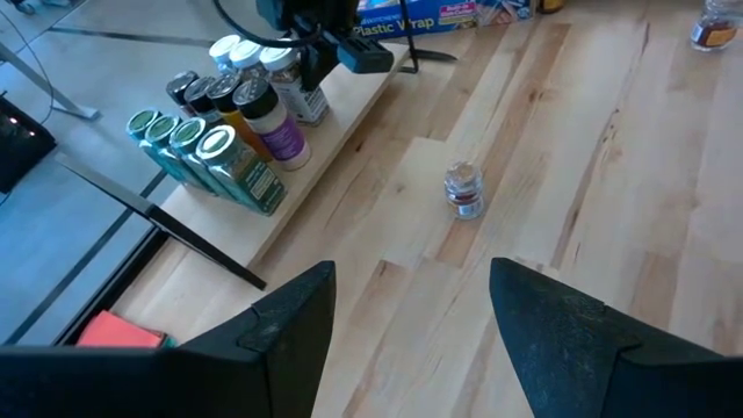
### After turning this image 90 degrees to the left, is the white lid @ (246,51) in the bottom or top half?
Bottom

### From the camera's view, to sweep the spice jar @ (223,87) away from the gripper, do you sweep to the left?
Yes

